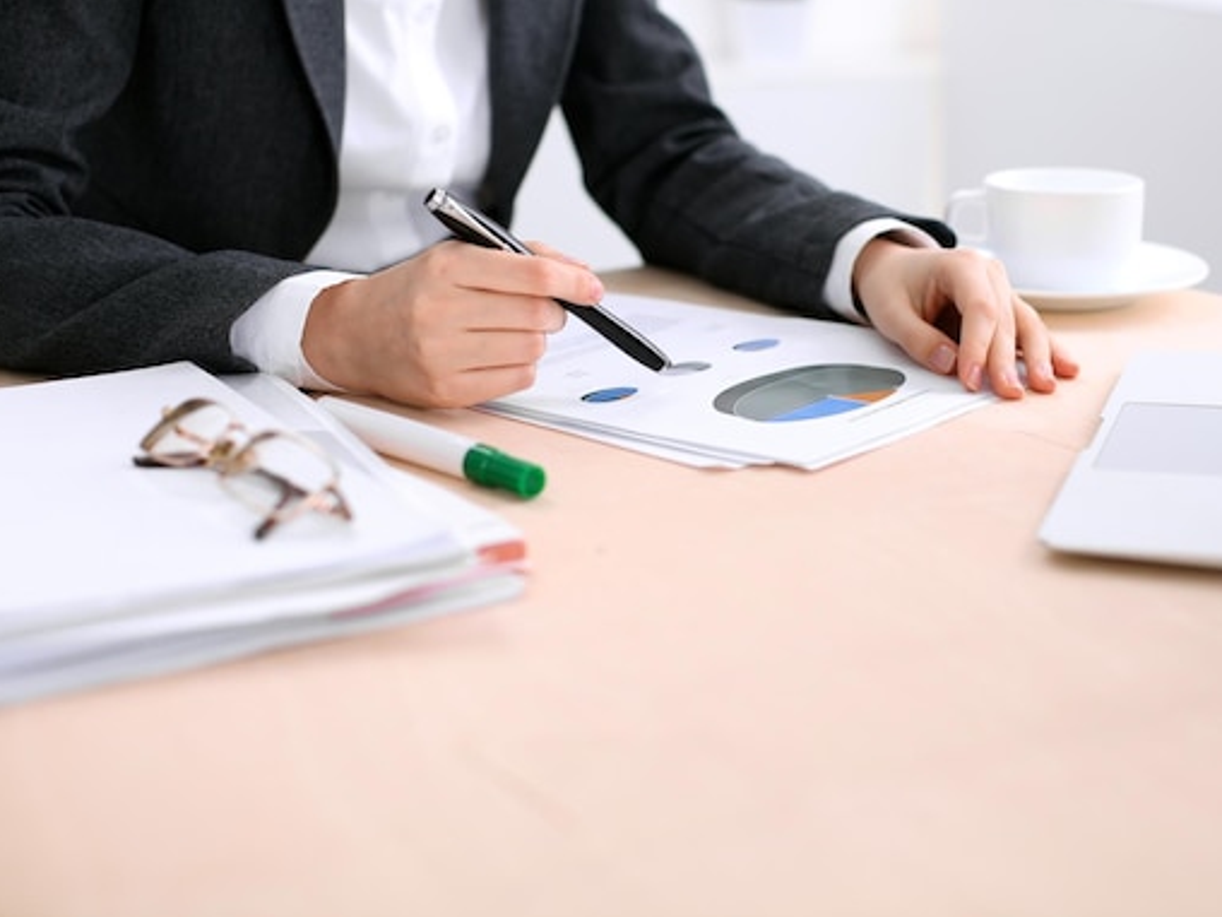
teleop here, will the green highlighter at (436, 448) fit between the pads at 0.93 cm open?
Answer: no
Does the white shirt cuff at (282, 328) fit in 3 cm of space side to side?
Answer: no
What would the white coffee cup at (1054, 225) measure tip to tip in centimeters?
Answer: 12 cm
